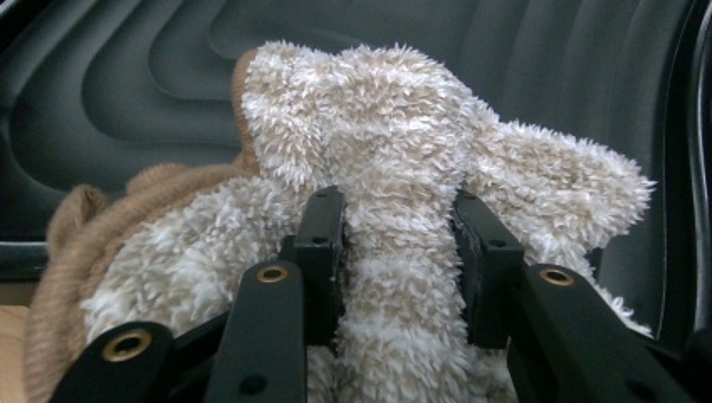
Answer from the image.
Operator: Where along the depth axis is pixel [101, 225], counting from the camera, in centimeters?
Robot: The depth is 9.7 cm.
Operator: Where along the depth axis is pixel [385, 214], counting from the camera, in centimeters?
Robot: The depth is 10.2 cm.
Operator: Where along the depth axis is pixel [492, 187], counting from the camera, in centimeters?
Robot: The depth is 12.4 cm.
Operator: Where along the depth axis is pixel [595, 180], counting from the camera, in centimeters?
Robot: The depth is 11.9 cm.
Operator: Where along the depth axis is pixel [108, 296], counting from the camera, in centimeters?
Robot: The depth is 8.6 cm.
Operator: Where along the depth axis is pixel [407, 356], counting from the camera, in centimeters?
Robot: The depth is 8.0 cm.
